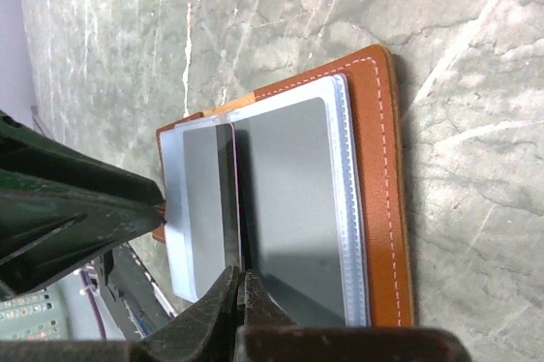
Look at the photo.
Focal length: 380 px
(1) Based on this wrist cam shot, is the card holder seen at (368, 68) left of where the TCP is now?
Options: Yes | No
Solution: No
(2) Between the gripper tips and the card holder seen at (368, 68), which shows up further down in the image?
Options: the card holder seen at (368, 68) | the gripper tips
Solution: the gripper tips
